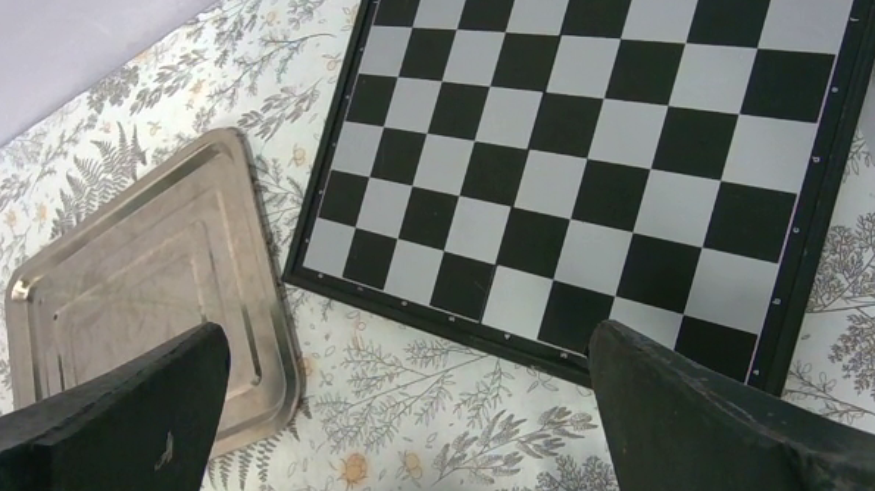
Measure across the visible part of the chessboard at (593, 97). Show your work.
True span ~ 31.6 cm
Opposite edges: (355, 31), (844, 167)
Span in the image = sqrt((844 - 355)**2 + (167 - 31)**2) = 508 px
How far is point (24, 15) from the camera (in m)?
0.554
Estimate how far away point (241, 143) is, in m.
0.528
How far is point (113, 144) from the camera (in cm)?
62.0
